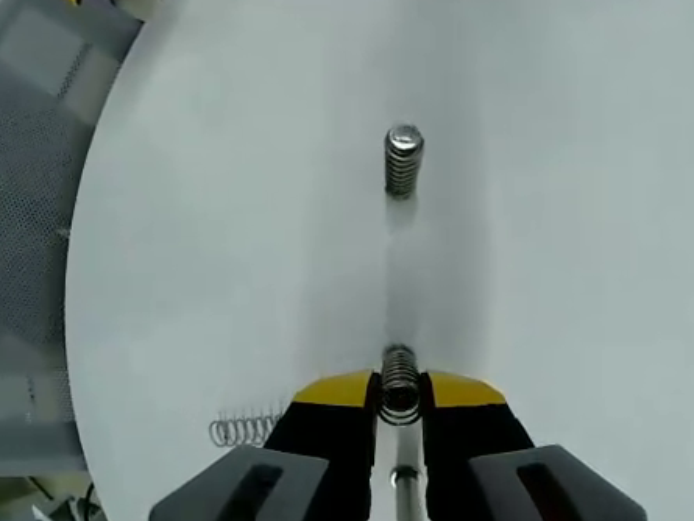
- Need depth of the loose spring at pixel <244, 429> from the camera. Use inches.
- Roughly 6.5 inches.
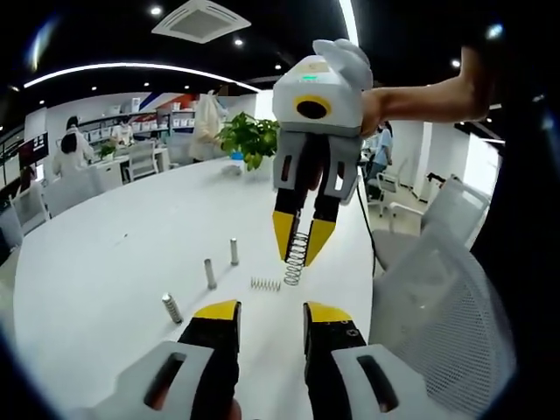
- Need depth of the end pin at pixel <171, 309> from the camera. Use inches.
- Roughly 7.7 inches.
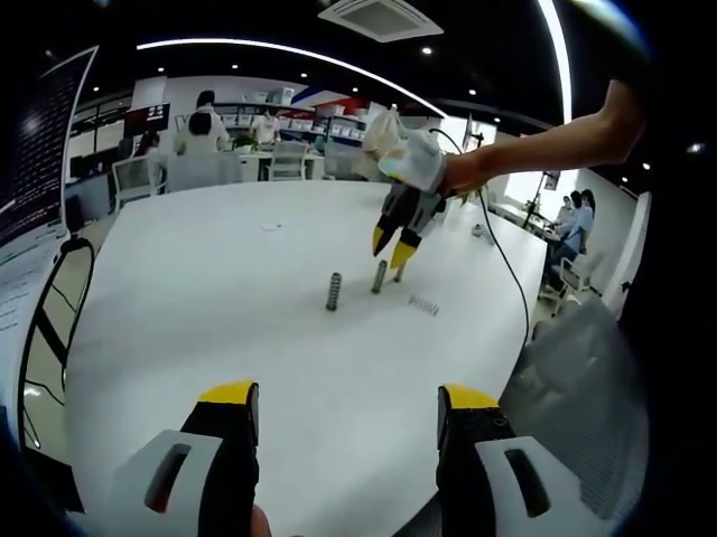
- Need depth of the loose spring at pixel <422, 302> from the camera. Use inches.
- Roughly 15.9 inches.
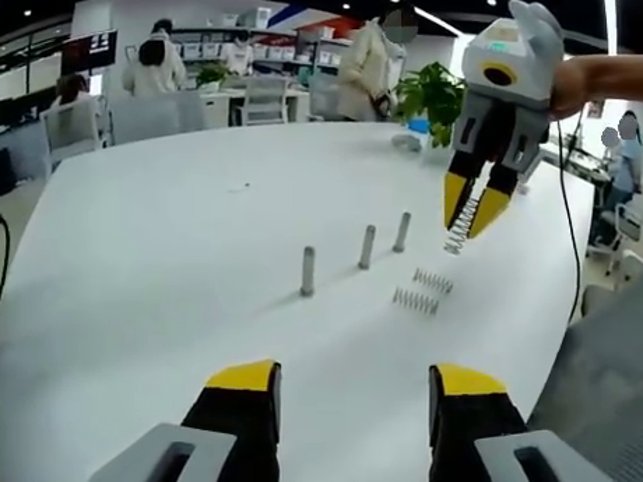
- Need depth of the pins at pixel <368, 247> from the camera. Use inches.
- Roughly 14.3 inches.
